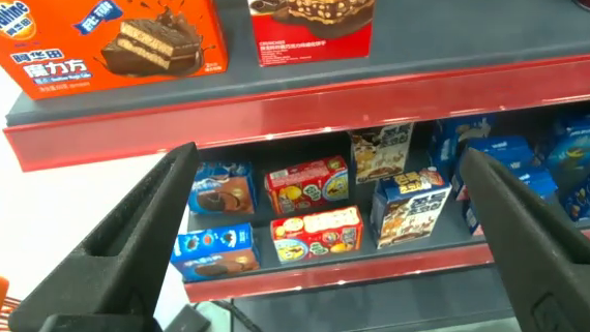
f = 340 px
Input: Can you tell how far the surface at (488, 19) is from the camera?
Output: Roughly 0.318m.
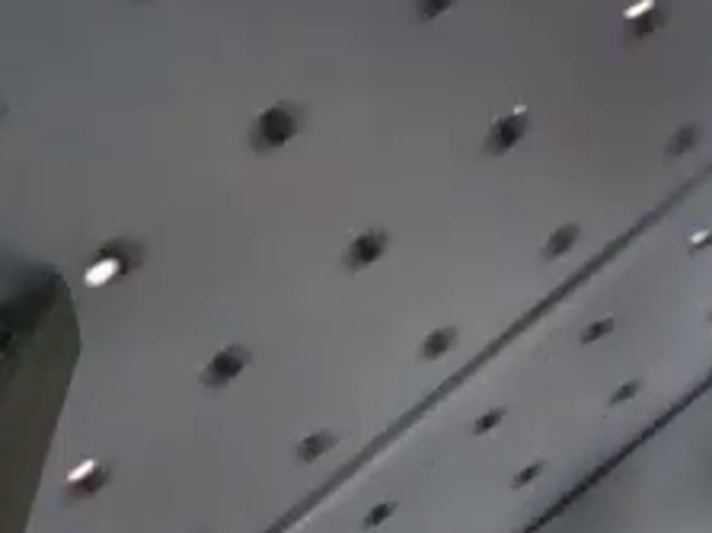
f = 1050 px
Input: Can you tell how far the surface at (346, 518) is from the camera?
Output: Roughly 0.163m.
